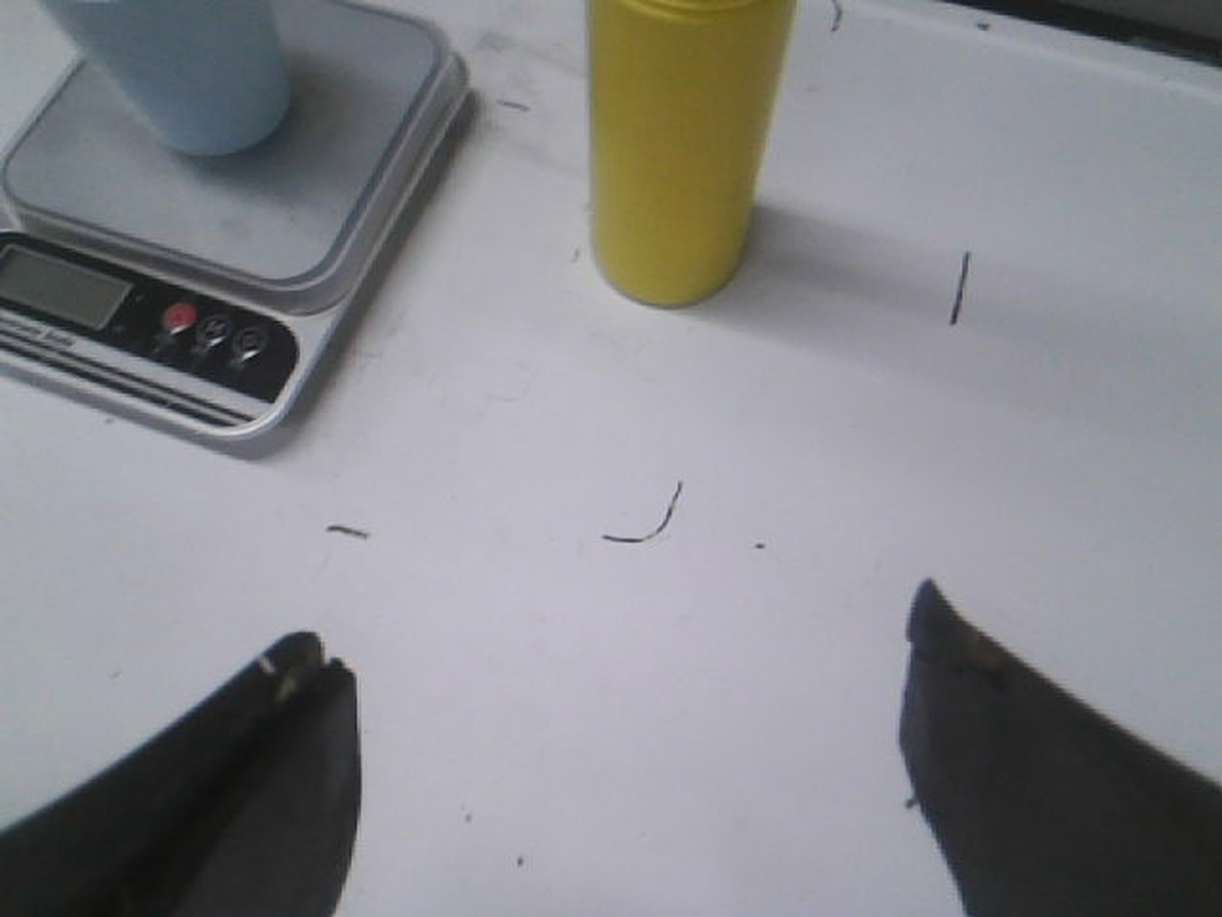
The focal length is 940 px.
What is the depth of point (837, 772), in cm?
30.8
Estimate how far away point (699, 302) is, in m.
0.384
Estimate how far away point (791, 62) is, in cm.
44.5
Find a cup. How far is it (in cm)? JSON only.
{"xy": [197, 65], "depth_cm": 31.2}
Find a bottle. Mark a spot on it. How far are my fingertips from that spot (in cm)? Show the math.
Where the fingertips would meet: at (629, 694), depth: about 11.7 cm
Bottle: at (684, 71), depth: about 27.1 cm
Ahead = object depth - fingertip depth = 27.1 - 11.7 = 15.4 cm
Right of the fingertips: about 2.0 cm
Down from the fingertips: about -13.7 cm
Straight-line distance = sqrt(ahead^2 + right^2 + down^2) = sqrt(15.4^2 + 2.0^2 + (-13.7)^2) = 20.7 cm
